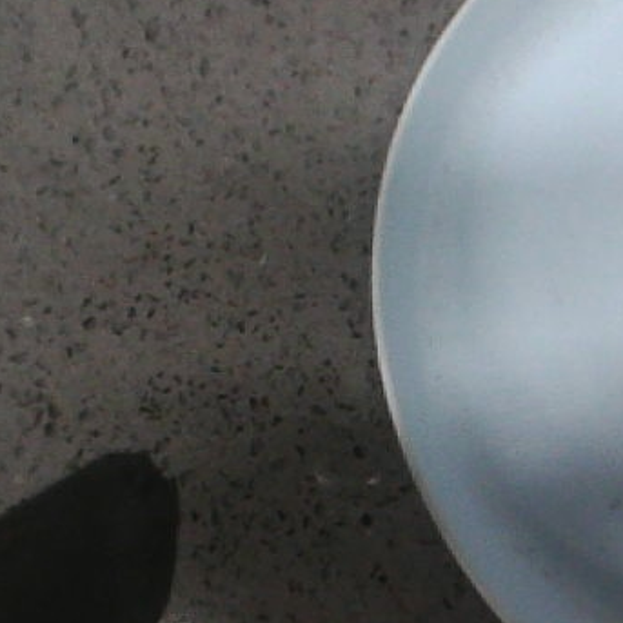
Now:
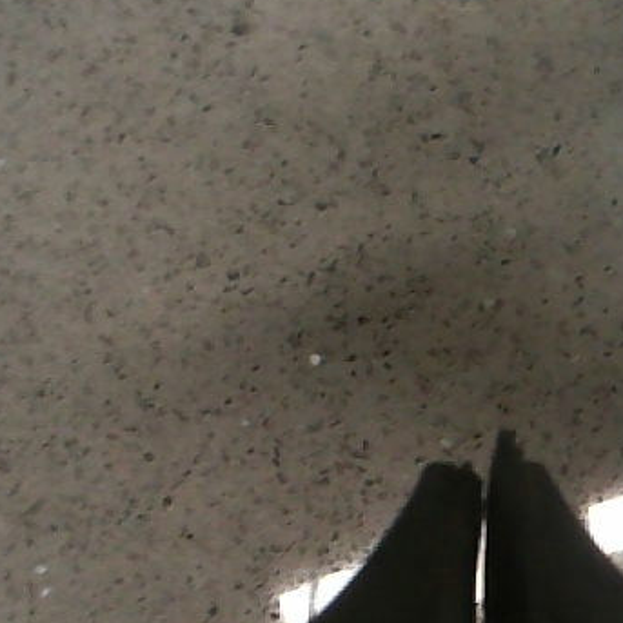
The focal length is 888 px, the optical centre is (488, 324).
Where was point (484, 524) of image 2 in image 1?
on the gripper
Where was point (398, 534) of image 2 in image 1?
on the gripper
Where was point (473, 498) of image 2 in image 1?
on the gripper
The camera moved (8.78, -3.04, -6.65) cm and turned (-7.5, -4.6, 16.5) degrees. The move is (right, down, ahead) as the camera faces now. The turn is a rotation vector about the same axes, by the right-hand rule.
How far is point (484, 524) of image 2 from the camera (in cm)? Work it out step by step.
Match in image 1: it moves with the camera, so can't triangulate
Depth by eye: about 11.4 cm
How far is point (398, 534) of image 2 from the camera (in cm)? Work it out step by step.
Match in image 1: it moves with the camera, so can't triangulate
Depth by eye: about 9.8 cm
